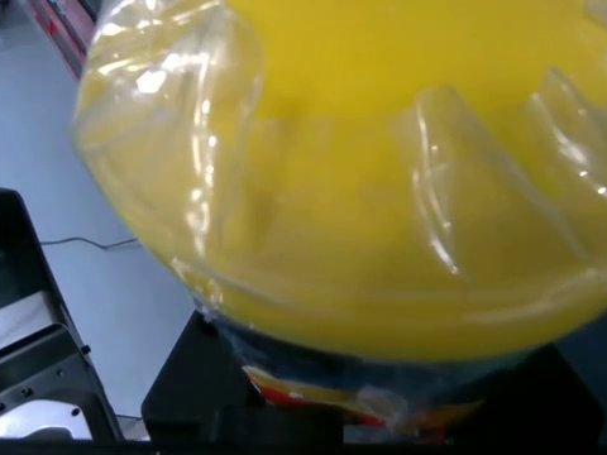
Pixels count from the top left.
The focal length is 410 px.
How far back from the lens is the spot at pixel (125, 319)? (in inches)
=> Somewhere near 49.5 in.
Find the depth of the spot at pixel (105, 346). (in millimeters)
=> Looks like 1223 mm.
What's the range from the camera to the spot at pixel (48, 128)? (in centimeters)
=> I'd say 180.0 cm.
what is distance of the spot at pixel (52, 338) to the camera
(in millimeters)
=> Roughly 451 mm.
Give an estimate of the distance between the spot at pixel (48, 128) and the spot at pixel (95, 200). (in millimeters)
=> Around 537 mm.
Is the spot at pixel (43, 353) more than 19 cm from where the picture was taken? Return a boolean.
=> True
